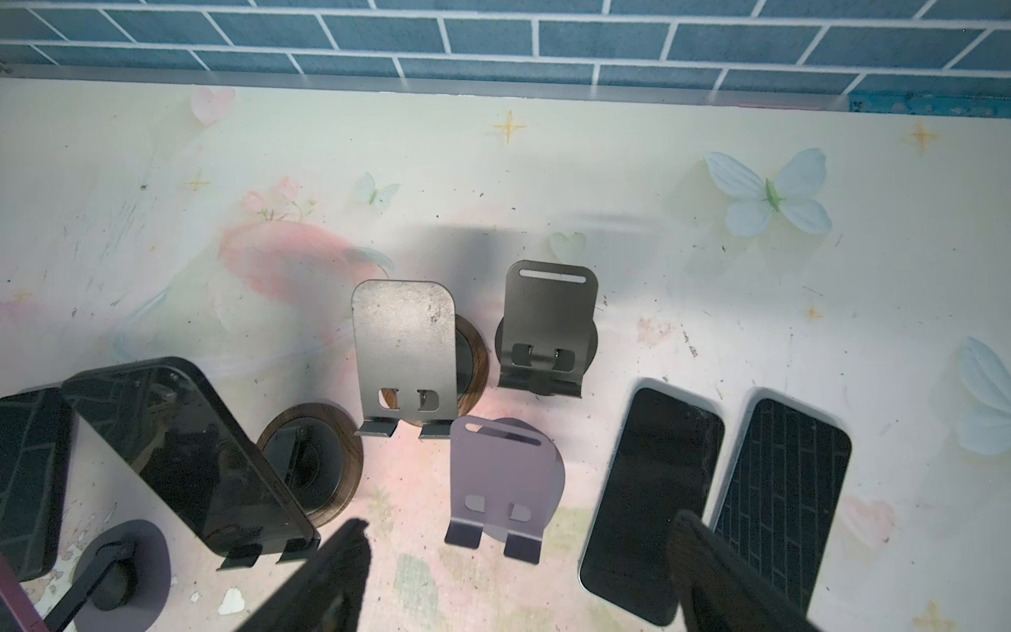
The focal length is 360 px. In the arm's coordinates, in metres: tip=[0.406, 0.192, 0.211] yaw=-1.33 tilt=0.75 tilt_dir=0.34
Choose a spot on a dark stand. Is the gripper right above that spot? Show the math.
Dark stand: at (549, 323)
Going straight down, the gripper lands at: (528, 483)
Gap right in the picture ≈ 0.015 m
Gap up in the picture ≈ 0.091 m
Picture right, in the arm's axes = (cos(yaw), sin(yaw)) = (cos(-1.33), sin(-1.33)) = (0.238, -0.971)
Picture up, in the arm's axes = (-sin(yaw), cos(yaw)) = (0.971, 0.238)
Move = gap right · picture right + gap up · picture up = 0.015 · (0.238, -0.971) + 0.091 · (0.971, 0.238) = (0.092, 0.007) m
Target = tip + move = (0.406, 0.192) + (0.092, 0.007) = (0.498, 0.199) m
Length of the move = √(0.092² + 0.007²) = 0.092 m
Lined up (within 0.02 m)? 0.092 ≥ 0.02, so no
